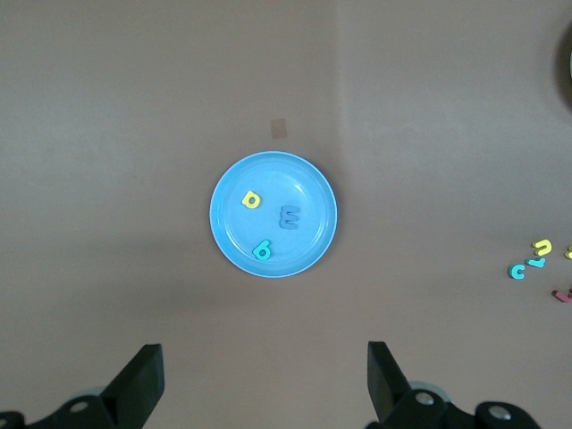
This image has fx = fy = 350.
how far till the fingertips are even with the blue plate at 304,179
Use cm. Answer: ~39.3 cm
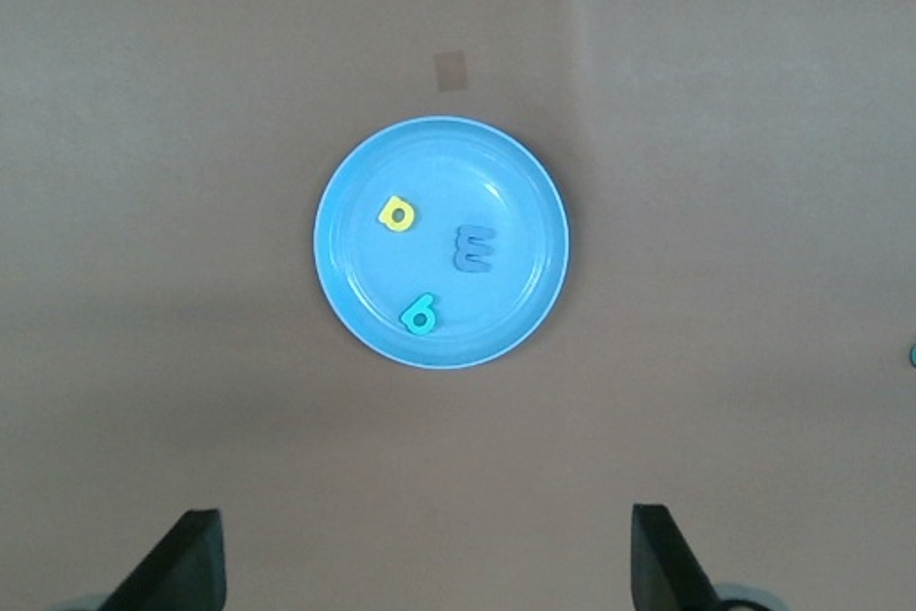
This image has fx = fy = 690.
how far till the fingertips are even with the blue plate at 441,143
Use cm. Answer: ~39.0 cm
